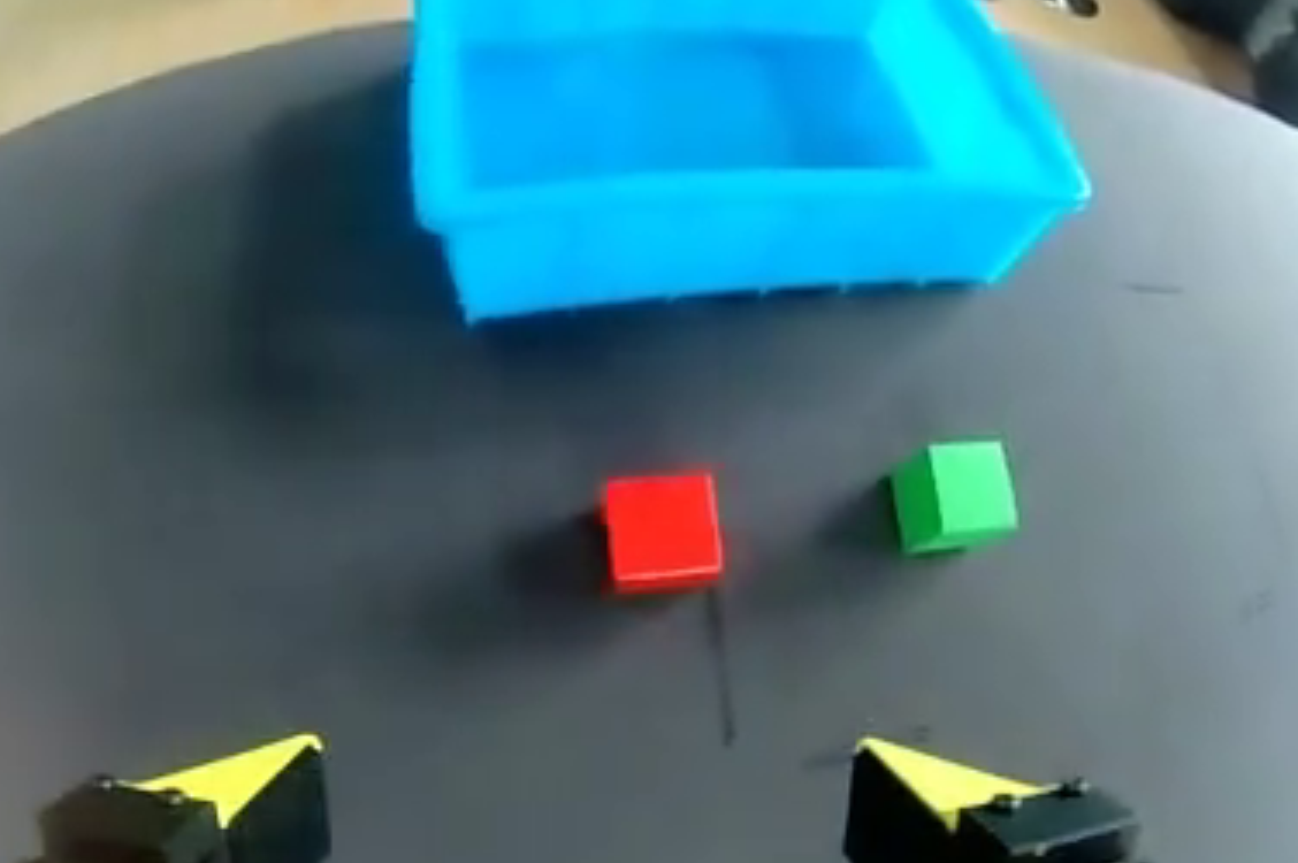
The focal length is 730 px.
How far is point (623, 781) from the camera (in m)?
0.206
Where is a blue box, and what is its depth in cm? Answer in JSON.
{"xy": [743, 260], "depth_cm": 23.0}
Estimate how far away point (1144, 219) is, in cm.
28.3
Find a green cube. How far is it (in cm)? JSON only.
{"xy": [951, 495], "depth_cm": 20.4}
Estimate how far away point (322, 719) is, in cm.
21.0
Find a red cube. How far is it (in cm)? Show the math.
Position in the image: (657, 526)
Opposite edges: (604, 539), (718, 529)
Apparent size = √((718 − 604)² + (539 − 529)²) = 114 px
True size ≈ 3.2 cm
Depth = focal length × true size ÷ apparent size = 730 × 3.2 ÷ 114 = 20.5 cm
